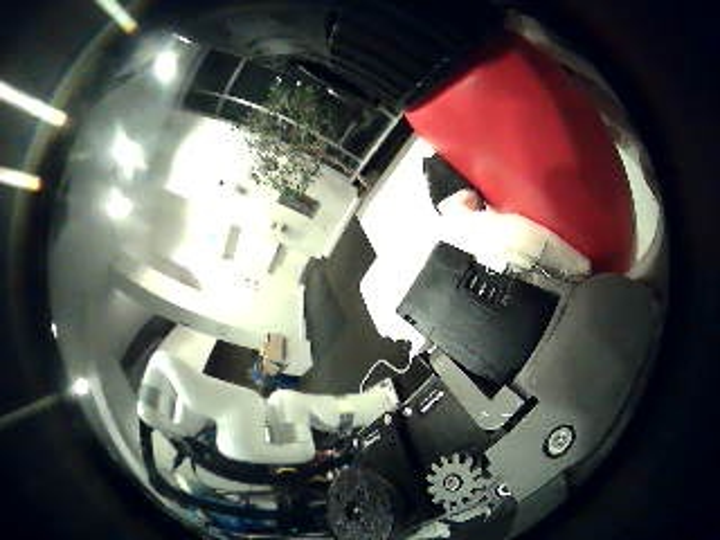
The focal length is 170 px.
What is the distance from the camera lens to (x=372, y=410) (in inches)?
14.99

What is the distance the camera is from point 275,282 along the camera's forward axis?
13.141ft

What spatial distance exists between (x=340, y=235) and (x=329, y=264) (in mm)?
660

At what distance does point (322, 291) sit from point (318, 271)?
789 millimetres

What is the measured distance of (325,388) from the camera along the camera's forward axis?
2.008 m

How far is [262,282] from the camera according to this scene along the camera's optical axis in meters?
3.840

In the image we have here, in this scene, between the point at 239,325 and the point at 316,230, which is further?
the point at 316,230

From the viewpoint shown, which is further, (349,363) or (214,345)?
(214,345)

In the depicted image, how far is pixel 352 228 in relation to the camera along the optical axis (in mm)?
3122

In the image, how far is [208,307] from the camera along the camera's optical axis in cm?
224.8

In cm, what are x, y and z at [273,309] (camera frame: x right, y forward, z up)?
(-184.0, 341.4, -93.3)

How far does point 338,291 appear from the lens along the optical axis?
8.792 ft

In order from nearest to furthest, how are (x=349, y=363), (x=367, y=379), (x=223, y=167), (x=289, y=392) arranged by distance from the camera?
(x=289, y=392)
(x=367, y=379)
(x=349, y=363)
(x=223, y=167)

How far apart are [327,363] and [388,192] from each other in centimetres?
227.5

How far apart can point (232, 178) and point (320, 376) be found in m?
3.609

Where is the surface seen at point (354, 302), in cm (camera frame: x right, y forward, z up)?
(-4.9, 219.2, -47.1)

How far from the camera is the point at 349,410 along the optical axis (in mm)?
358

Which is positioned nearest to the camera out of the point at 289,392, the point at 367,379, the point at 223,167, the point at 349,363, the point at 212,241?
the point at 289,392

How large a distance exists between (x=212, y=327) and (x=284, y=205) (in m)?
2.529

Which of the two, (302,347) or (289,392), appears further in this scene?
(302,347)

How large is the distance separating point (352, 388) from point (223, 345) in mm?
4238

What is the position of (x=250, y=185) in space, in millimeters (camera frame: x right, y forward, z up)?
(-1922, 2560, 1451)

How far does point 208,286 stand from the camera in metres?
3.328
